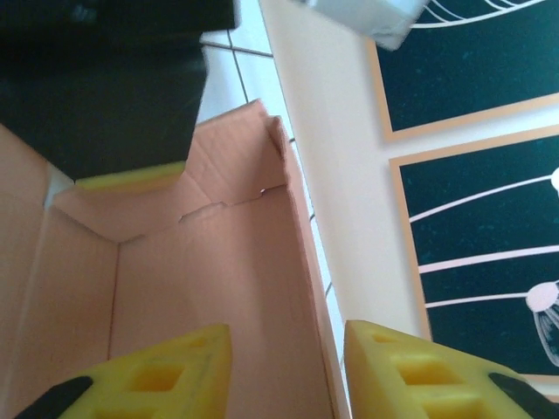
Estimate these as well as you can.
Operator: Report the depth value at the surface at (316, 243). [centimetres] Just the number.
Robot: 46.0
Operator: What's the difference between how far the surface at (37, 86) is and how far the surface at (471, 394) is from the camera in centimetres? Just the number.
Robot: 2.2
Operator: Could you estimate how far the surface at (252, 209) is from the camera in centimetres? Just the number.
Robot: 15.6
